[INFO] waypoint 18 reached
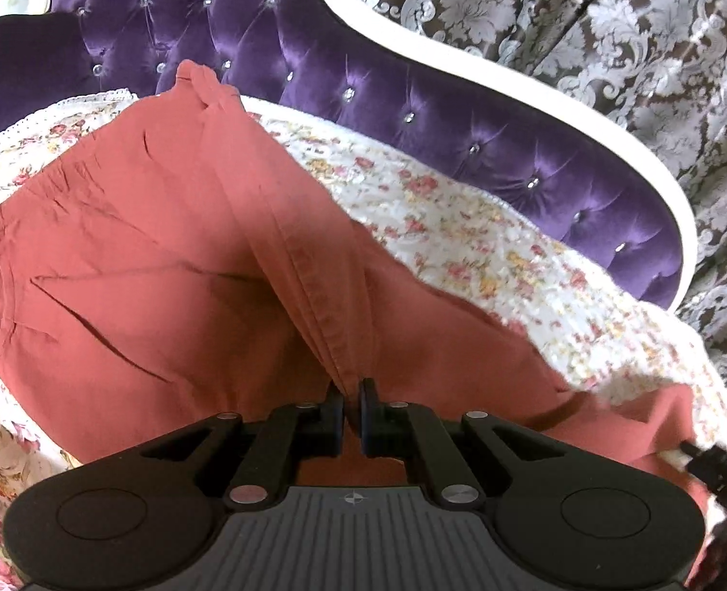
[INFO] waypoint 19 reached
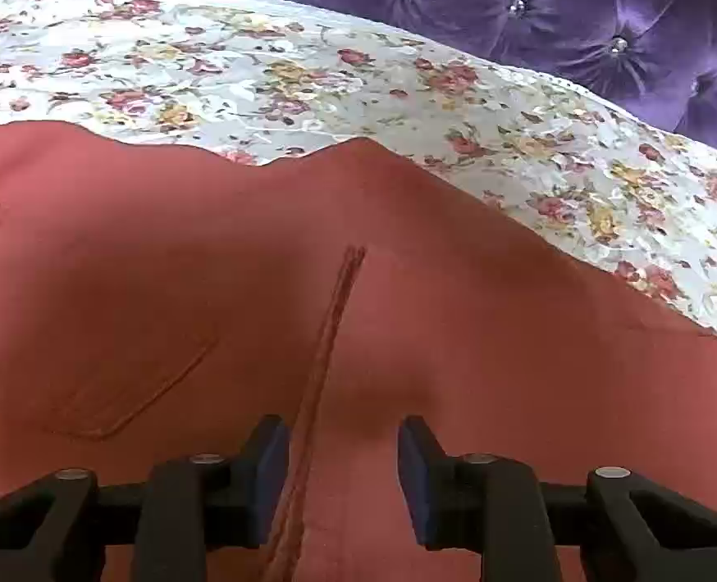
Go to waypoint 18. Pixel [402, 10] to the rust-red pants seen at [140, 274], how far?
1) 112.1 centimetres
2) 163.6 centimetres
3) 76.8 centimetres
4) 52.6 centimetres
4)
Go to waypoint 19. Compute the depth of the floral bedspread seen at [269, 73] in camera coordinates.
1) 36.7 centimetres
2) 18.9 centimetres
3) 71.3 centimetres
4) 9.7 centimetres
1)
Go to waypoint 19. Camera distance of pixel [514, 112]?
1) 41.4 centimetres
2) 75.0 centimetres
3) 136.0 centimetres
1)
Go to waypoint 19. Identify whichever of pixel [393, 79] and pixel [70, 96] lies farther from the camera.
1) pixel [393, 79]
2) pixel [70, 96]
1)
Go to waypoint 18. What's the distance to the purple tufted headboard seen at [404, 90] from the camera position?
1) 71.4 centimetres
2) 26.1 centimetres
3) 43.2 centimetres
3)
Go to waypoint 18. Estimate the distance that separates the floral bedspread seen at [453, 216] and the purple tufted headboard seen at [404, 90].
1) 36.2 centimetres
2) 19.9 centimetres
2)
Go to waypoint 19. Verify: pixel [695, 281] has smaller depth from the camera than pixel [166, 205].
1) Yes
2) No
2)
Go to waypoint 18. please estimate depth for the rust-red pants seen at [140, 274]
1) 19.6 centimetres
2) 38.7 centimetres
1)
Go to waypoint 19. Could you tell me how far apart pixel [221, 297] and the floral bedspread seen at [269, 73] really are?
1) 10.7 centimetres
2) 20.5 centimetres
2)
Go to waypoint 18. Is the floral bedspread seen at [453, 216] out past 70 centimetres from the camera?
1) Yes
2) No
2)
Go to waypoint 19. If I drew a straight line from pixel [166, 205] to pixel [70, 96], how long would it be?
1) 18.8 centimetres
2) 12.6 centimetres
2)
